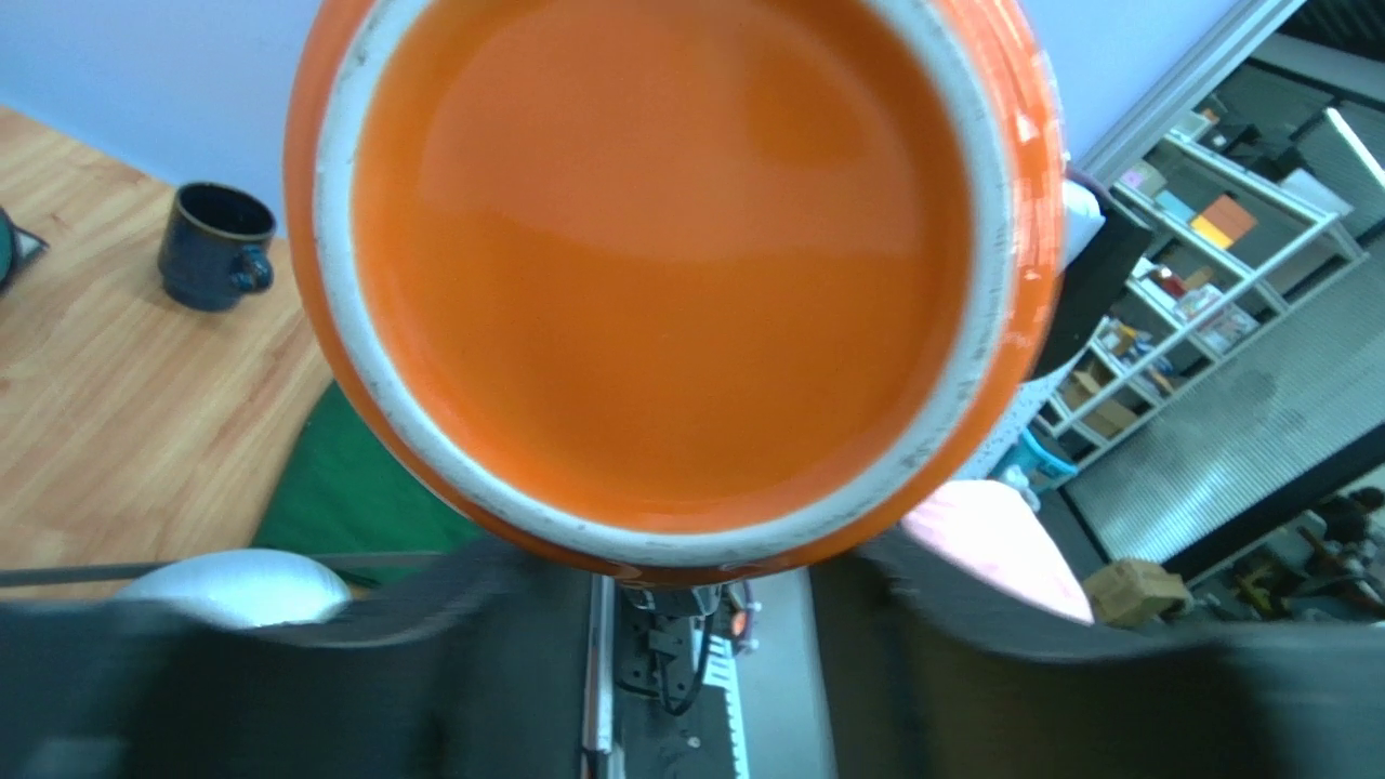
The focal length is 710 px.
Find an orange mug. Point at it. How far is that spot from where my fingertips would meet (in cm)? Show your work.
Where the fingertips would meet: at (698, 486), depth ≈ 14.9 cm
Orange mug: at (675, 220), depth ≈ 8.1 cm
Forward = object depth - fingertip depth = 8.1 - 14.9 = -6.8 cm
Right of the fingertips ≈ -0.2 cm
Down from the fingertips ≈ -3.9 cm
Distance = sqrt(forward^2 + right^2 + down^2) = sqrt((-6.8)^2 + (-0.2)^2 + (-3.9)^2) = 7.8 cm
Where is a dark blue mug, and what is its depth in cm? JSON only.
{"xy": [219, 234], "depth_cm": 48.5}
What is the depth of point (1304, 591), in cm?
299.7
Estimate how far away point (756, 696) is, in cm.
59.8
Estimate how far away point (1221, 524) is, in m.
3.28
